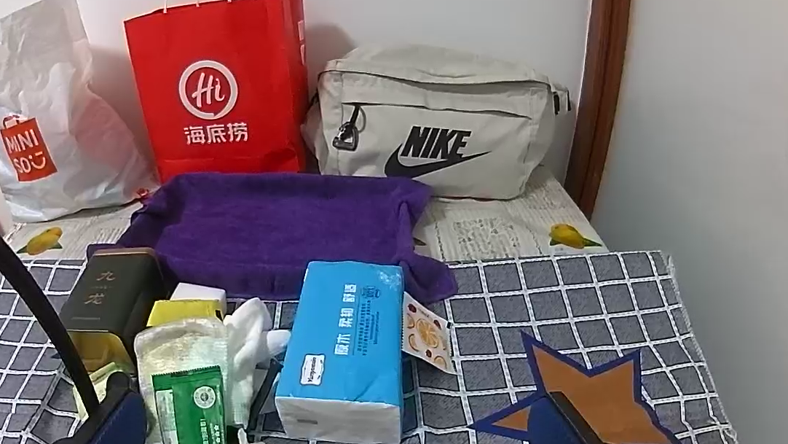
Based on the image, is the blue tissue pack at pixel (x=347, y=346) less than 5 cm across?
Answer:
Nope.
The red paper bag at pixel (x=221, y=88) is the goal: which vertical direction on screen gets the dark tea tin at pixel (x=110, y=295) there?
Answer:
Up.
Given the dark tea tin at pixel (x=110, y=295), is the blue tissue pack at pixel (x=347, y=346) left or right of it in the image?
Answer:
Right.
